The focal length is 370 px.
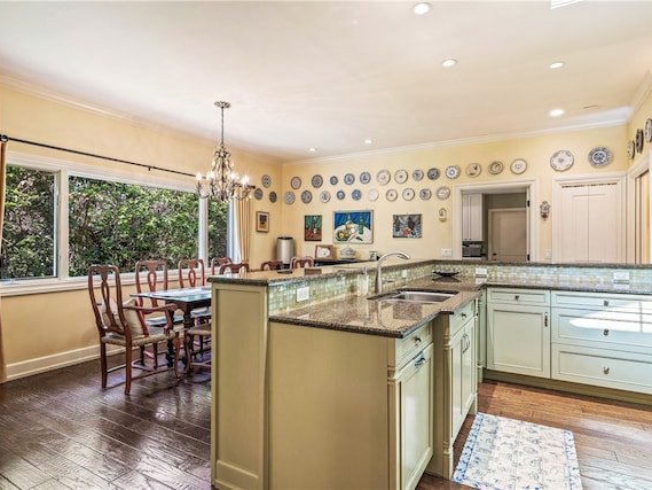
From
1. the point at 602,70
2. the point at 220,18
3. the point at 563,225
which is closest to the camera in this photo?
the point at 220,18

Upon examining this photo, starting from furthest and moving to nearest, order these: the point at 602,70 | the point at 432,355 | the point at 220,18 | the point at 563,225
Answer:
the point at 563,225 > the point at 602,70 > the point at 220,18 > the point at 432,355

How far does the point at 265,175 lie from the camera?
6642mm

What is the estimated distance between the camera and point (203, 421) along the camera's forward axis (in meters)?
2.73

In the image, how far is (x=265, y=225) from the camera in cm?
663

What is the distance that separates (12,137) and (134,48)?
173cm

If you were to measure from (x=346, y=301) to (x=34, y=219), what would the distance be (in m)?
3.53

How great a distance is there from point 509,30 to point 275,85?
2.05 meters

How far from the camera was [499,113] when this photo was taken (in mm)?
4250

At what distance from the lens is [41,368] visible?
12.6ft

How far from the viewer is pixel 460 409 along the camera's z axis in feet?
7.59

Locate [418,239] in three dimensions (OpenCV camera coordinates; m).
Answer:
(1.46, -0.09, 5.75)

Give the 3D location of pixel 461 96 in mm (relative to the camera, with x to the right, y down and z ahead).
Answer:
(1410, -1535, 3807)

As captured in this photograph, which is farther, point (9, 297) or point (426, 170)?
point (426, 170)

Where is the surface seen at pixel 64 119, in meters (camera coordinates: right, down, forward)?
(-2.75, -1.32, 4.04)

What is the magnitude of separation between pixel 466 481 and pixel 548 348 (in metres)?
1.73

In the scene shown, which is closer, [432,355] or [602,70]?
[432,355]

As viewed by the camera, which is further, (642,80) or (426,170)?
(426,170)

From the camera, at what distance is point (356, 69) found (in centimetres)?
321

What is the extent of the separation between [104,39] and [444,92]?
116 inches

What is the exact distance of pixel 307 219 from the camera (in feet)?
22.3

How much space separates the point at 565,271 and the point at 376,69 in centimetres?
267

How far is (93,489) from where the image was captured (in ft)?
6.61
